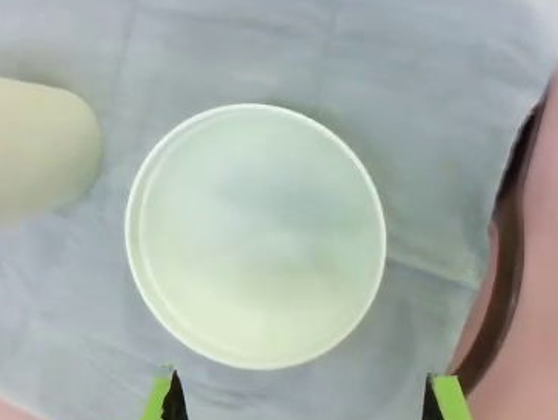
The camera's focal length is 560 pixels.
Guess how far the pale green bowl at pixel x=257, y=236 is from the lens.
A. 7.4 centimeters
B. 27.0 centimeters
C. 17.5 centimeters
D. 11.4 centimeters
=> B
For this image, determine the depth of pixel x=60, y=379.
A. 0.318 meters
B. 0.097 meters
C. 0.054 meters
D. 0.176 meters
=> A
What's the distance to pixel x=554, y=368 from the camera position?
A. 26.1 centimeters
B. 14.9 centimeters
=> A
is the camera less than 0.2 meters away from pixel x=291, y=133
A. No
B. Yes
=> A
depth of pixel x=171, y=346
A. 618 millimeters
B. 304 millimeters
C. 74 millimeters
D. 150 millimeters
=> B
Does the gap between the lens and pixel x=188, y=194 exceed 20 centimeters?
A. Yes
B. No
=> A
